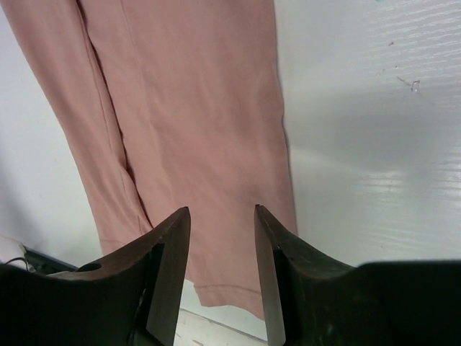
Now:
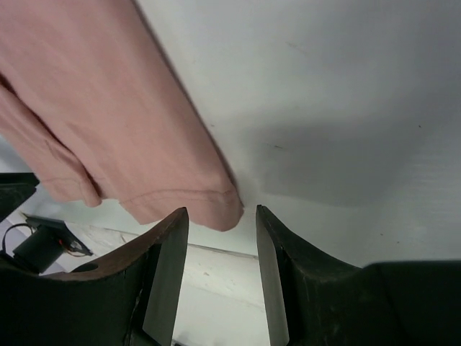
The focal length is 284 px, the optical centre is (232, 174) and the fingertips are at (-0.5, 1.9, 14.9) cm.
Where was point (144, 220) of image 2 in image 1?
[207, 303]
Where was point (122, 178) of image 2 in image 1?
[206, 269]
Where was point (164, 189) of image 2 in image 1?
[239, 287]
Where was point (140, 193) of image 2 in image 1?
[215, 283]
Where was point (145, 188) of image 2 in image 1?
[222, 281]
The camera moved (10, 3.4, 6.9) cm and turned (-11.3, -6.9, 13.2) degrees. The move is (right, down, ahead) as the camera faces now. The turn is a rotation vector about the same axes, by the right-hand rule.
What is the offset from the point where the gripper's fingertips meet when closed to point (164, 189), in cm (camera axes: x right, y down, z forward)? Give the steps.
In image 1: (239, 287)
Lens distortion: small
With the camera's turn undone = (239, 287) rotated by (11.3, 6.9, -13.2) degrees = (290, 220)
Shift in x = 290 − 164 = 126 px
Pixels from centre = 290 − 232 = 58 px
Depth = (focal length × move right − pixels from centre × move ahead) / shift = (284 × 10 − 58 × 6.9) / 126 = (2840 − 400.2) / 126 = 2439.8 / 126 = 19.4 cm
Right of the camera = (x − centre x) × depth / focal length = (164 − 232) × 19.4 / 284 = -4.6 cm
Down from the camera = (y − centre y) × depth / focal length = (189 − 174) × 19.4 / 284 = 1.0 cm
Offset = (right, down, depth) − fingertips = (-4.6, 1.0, 19.4) − (-0.5, 1.9, 14.9) = (-4.1, -0.9, 4.5) cm
Between the fingers? no
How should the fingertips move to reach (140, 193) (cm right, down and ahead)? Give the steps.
In image 1: (215, 283)
Lens distortion: small
With the camera's turn undone = (215, 283) rotated by (11.3, 6.9, -13.2) degrees = (267, 220)
Shift in x = 267 − 140 = 127 px
Pixels from centre = 267 − 232 = 35 px
Depth = (focal length × move right − pixels from centre × move ahead) / shift = (284 × 10 − 35 × 6.9) / 127 = (2840 − 241.5) / 127 = 2598.5 / 127 = 20.5 cm
Right of the camera = (x − centre x) × depth / focal length = (140 − 232) × 20.5 / 284 = -6.6 cm
Down from the camera = (y − centre y) × depth / focal length = (193 − 174) × 20.5 / 284 = 1.4 cm
Offset = (right, down, depth) − fingertips = (-6.6, 1.4, 20.5) − (-0.5, 1.9, 14.9) = (-6.1, -0.5, 5.6) cm
Between the fingers? no
